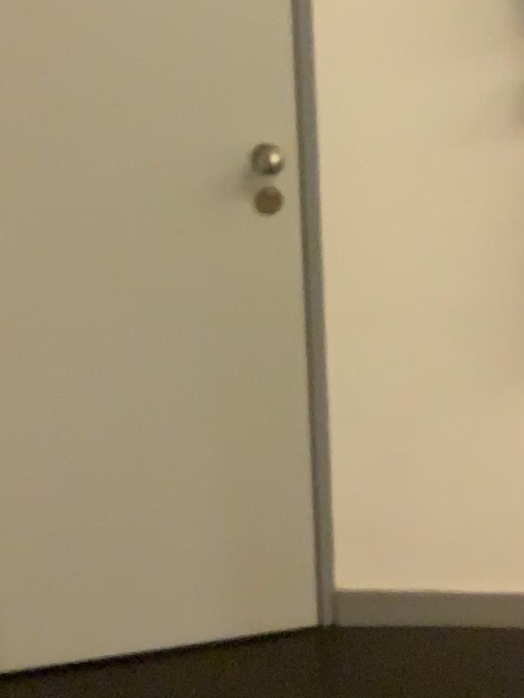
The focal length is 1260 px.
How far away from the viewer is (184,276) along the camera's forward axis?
7.93ft

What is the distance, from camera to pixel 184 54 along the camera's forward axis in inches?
88.7

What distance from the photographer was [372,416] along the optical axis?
2547mm

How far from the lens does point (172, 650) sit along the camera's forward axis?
2682 mm

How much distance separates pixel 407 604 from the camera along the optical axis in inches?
105

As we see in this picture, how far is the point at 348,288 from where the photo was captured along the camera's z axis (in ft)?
8.00

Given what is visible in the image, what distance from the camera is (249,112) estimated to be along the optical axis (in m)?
2.30

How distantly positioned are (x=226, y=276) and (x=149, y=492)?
1.57 ft

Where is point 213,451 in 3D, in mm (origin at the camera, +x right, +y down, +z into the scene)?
(-94, 202, 2565)

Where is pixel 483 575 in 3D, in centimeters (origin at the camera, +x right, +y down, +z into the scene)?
(46, 46, 264)

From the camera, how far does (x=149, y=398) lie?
252cm

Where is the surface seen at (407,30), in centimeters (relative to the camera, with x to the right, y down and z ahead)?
(26, -57, 222)

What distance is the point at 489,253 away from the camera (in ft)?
7.77
